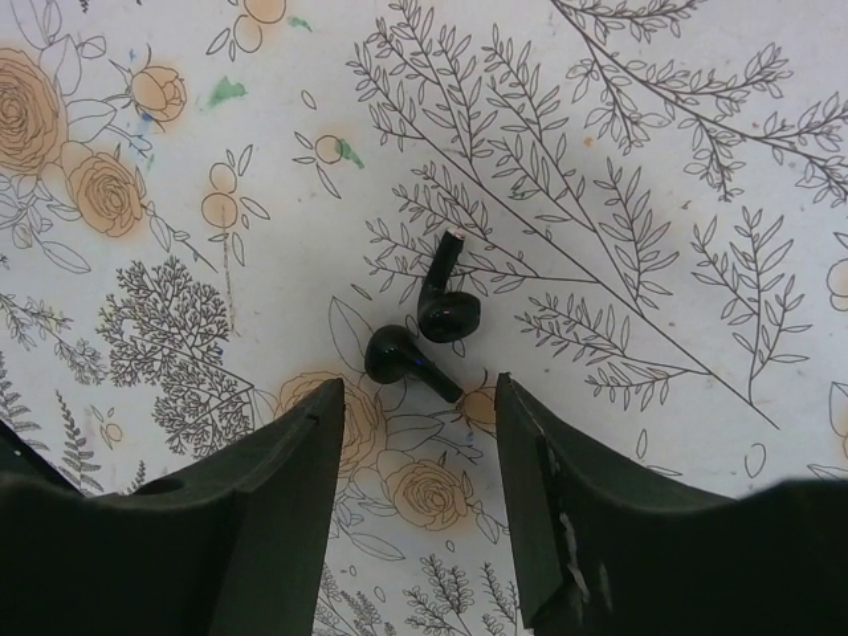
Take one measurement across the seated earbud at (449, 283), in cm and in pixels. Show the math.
Actual size: about 3.0 cm
Opposite edges: (449, 232), (449, 341)
Apparent size = 341 - 232 = 109 px
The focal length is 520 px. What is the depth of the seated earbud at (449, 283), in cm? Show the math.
Distance = focal length * actual size / apparent size = 520 * 3.0 / 109 = 14.3 cm
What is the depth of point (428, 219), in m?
0.149
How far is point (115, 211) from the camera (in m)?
0.173
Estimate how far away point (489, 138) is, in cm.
13.9
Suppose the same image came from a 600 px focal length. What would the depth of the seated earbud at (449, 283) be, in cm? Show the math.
Distance = focal length * actual size / apparent size = 600 * 3.0 / 109 = 16.5 cm
